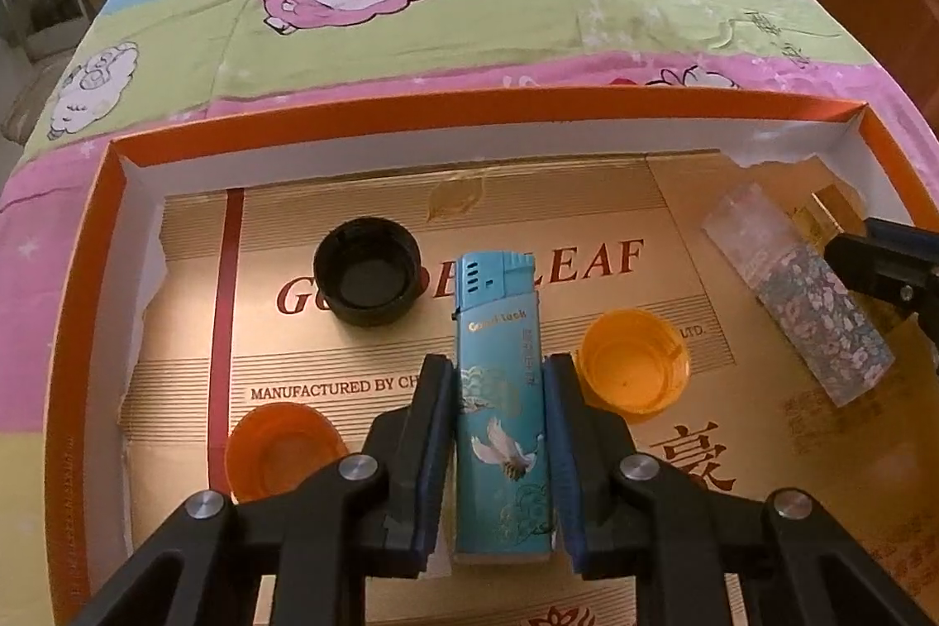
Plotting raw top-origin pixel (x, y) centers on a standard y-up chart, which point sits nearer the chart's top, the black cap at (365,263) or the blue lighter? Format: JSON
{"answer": "the blue lighter"}
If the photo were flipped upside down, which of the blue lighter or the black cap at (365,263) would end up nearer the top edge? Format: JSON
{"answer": "the blue lighter"}
